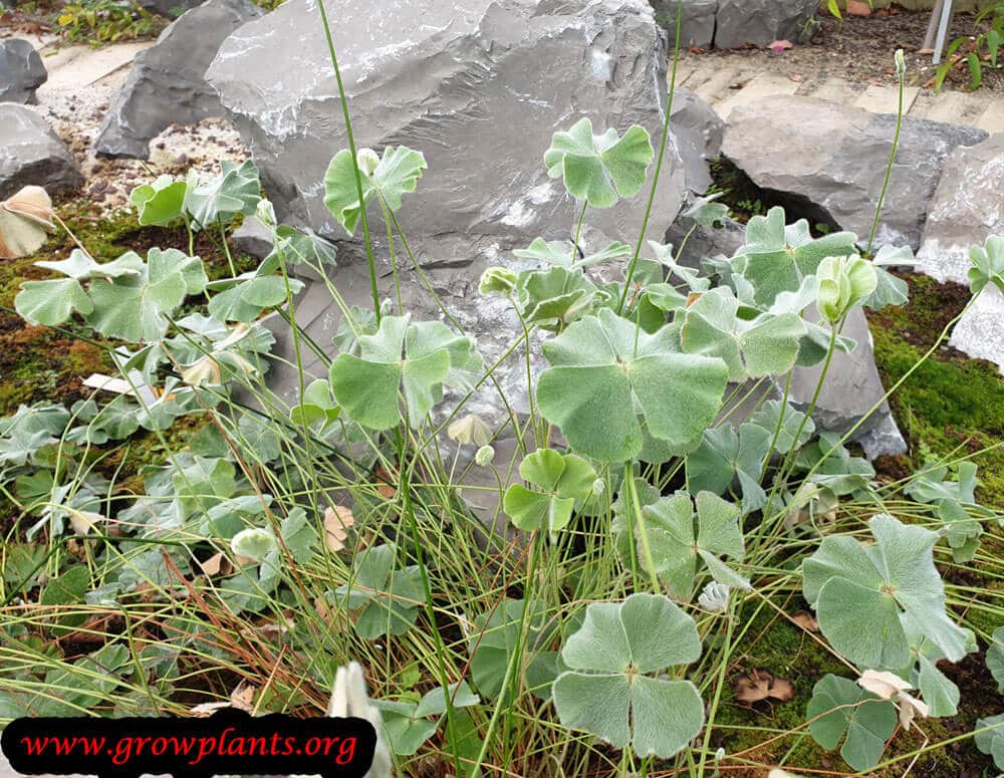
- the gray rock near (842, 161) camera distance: 142cm.
